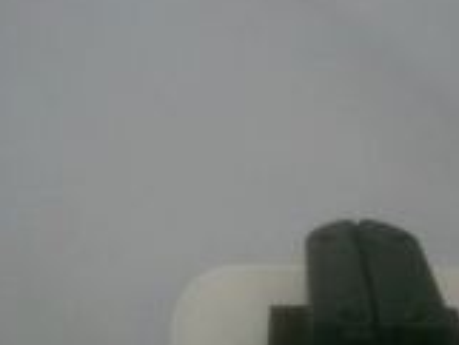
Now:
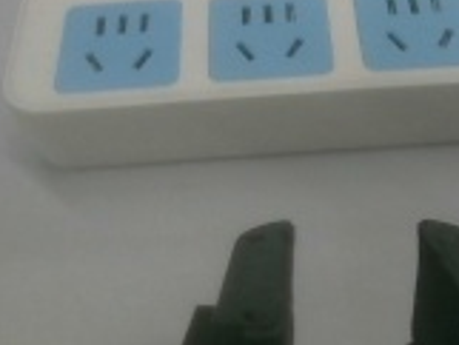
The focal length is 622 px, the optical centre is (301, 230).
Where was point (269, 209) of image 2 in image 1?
out of view
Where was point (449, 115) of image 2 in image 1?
out of view
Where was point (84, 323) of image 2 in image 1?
out of view
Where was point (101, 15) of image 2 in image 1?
out of view
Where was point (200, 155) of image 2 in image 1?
out of view
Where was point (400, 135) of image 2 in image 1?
out of view
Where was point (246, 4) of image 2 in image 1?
out of view
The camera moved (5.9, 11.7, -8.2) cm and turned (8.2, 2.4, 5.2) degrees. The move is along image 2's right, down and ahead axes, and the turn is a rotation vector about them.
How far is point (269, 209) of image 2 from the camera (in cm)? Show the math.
Same point in image 1: out of view, so can't triangulate
Depth by eye ≈ 18.3 cm
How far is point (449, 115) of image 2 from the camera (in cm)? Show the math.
Same point in image 1: out of view, so can't triangulate
Depth by eye ≈ 17.8 cm
